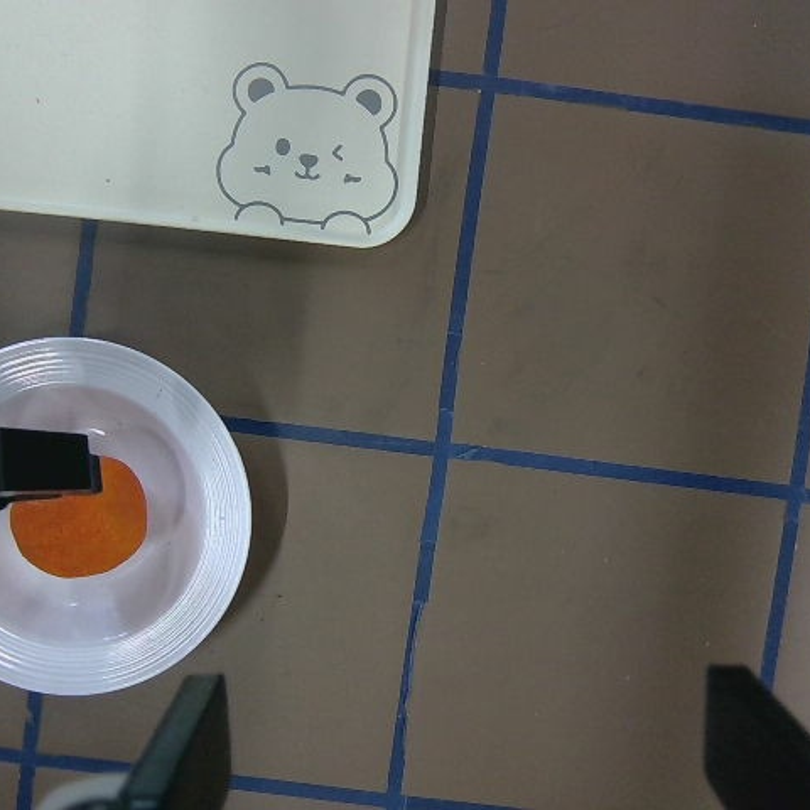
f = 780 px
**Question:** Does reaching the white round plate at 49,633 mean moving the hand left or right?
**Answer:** left

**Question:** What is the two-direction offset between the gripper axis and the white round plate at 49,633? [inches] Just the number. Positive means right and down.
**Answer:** -9.3, 4.8

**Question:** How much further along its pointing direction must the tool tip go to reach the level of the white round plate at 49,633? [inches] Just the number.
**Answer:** 12.6

